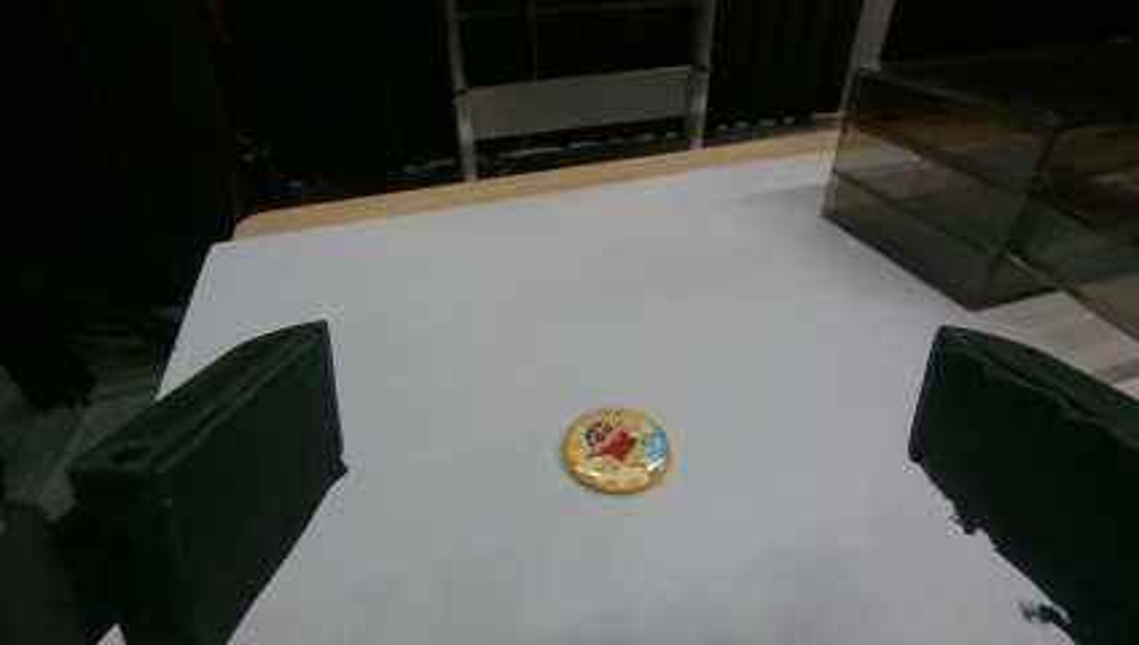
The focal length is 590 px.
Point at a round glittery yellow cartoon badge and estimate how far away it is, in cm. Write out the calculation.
Position in the image: (613, 447)
Opposite edges: (565, 451), (670, 451)
Apparent size = 670 - 565 = 105 px
Actual size ≈ 4.3 cm
Distance from the camera = focal length * actual size / apparent size = 590 * 4.3 / 105 = 24.2 cm
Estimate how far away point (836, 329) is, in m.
0.31
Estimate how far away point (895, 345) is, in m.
0.30
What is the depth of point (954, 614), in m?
0.18
